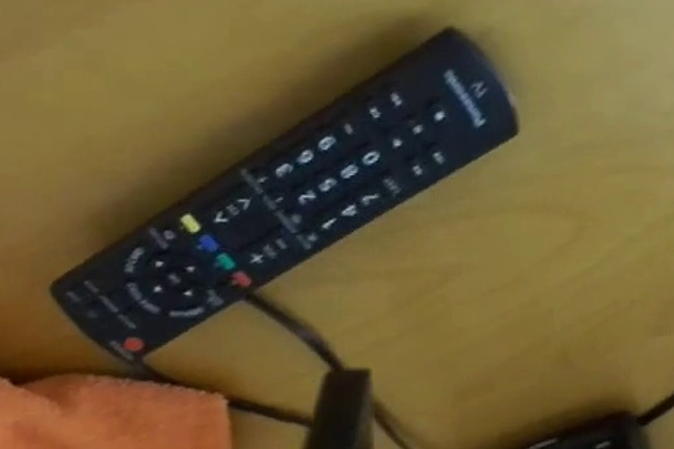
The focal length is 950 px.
How far should the jaws open to grab the remote at pixel (428,116) (centimetres)?
5 centimetres
The remote at pixel (428,116) — depth (centimetres)?
36 centimetres
